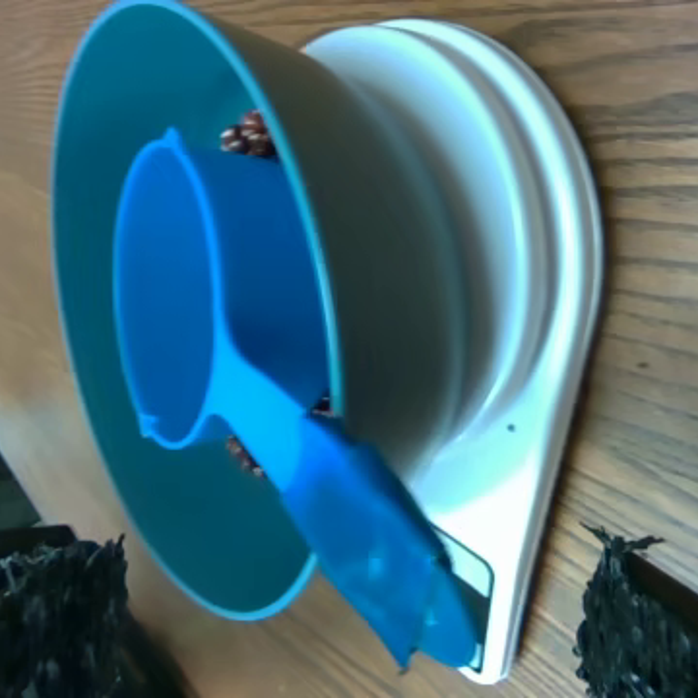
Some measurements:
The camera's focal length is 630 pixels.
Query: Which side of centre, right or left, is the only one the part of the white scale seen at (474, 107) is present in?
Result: right
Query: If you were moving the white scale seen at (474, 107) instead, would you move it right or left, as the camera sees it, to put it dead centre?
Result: left
